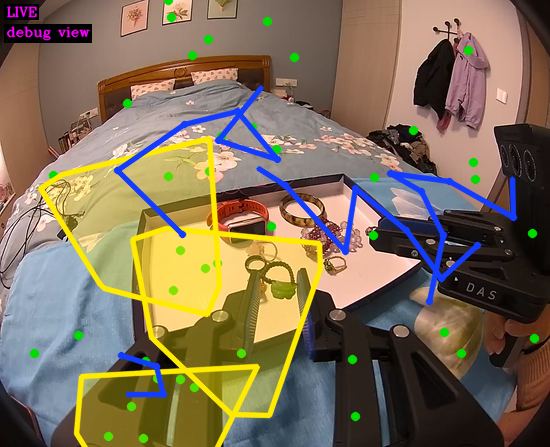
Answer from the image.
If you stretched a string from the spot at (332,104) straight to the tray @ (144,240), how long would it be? About 2723 millimeters
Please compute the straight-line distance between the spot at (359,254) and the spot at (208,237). About 178 millimeters
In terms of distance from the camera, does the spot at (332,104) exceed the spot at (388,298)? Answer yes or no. Yes
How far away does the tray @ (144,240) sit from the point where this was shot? About 207 millimeters
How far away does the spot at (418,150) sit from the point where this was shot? About 1302 millimeters
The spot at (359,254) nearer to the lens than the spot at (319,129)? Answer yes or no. Yes
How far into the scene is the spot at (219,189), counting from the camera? About 440 millimeters
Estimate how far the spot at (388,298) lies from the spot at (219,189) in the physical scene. About 379 millimeters
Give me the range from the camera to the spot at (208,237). About 239 millimeters
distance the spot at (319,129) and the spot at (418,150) About 952 millimeters
